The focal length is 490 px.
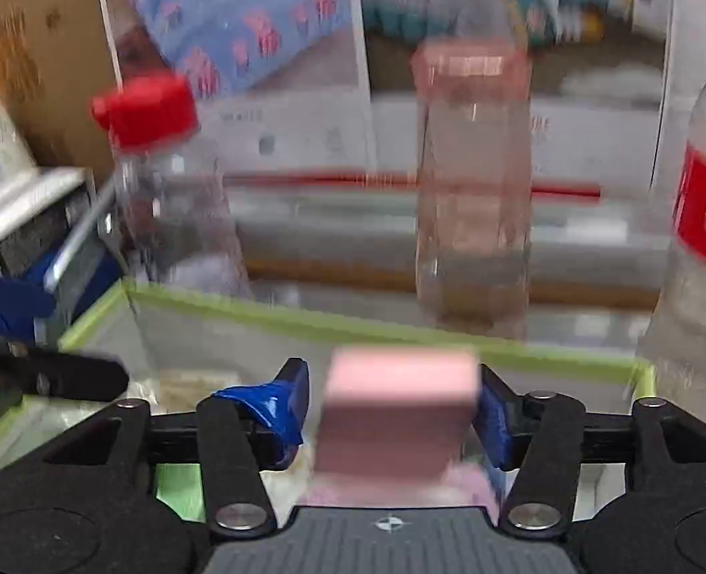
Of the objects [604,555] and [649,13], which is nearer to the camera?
[604,555]

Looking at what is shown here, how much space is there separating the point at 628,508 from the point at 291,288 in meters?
0.301

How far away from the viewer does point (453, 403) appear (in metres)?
0.108

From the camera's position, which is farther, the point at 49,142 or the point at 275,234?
the point at 49,142

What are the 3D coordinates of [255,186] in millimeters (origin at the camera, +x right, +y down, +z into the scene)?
(-65, -65, 319)

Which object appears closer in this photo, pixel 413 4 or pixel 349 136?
pixel 413 4

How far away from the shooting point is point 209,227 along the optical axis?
0.917ft

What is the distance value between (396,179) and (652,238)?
0.567ft

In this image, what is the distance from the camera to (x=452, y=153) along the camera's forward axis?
0.660 ft

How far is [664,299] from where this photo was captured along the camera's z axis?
0.703 feet

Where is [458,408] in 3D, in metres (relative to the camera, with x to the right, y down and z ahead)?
(0.023, 0.028, 0.109)

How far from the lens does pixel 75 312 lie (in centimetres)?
26.6

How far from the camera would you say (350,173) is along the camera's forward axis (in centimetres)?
34.1

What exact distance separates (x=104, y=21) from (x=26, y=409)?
281 mm

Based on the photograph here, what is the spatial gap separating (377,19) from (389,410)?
248 mm

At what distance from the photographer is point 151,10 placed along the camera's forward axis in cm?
29.7

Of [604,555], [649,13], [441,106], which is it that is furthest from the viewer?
[649,13]

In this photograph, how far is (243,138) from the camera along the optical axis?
0.344m

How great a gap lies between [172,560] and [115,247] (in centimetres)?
27.7

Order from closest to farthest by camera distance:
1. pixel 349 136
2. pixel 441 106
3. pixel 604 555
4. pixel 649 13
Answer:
pixel 604 555, pixel 441 106, pixel 649 13, pixel 349 136

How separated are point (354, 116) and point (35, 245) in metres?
0.244

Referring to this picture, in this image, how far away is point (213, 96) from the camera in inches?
12.95

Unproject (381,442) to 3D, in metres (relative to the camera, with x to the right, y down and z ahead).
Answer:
(0.006, 0.038, 0.118)
